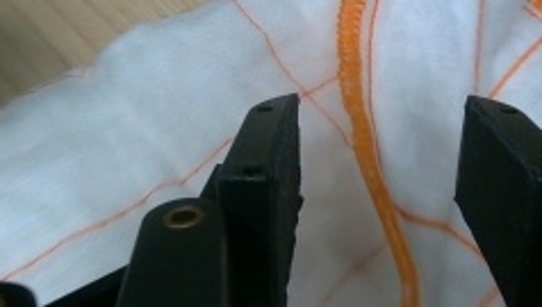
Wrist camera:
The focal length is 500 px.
<question>Find the depth of point (12, 258). Measure in millimetres. Tell me briefly.</question>
<answer>Point (12, 258) has a depth from the camera of 111 mm.</answer>
<question>What is the depth separation between point (488, 139) and point (470, 39), the farther of the two? Measure in millimetres. Tell me briefly.</question>
<answer>Seen from the camera, point (470, 39) lies further off than point (488, 139) by about 59 mm.</answer>
<question>How far does the camera sit from point (260, 239)? Measure in millimetres. Tell me briefly.</question>
<answer>Along the camera's viewing axis, point (260, 239) is 72 mm out.</answer>
<question>What's the z-distance of point (185, 121) from the camera? Measure in millimetres. Tell me briefly.</question>
<answer>Along the camera's viewing axis, point (185, 121) is 133 mm out.</answer>
<question>Estimate depth: point (160, 46). Measure in millimetres. Tell me briefly.</question>
<answer>In this image, the depth of point (160, 46) is roughly 138 mm.</answer>
<question>How far would I have to move to get from point (488, 139) to point (185, 121) in a straight line? Measure in millimetres. Tell me briefly.</question>
<answer>Measured in 3D, the distance from point (488, 139) to point (185, 121) is 79 mm.</answer>
<question>Please tell me the depth of point (304, 67) as seen from the camera. Measure in millimetres. Tell me briefly.</question>
<answer>Point (304, 67) has a depth from the camera of 142 mm.</answer>
<question>how far away is point (12, 258) from point (260, 239)
Measure in millimetres. Tell me briefly.</question>
<answer>From point (260, 239) to point (12, 258) it is 65 mm.</answer>
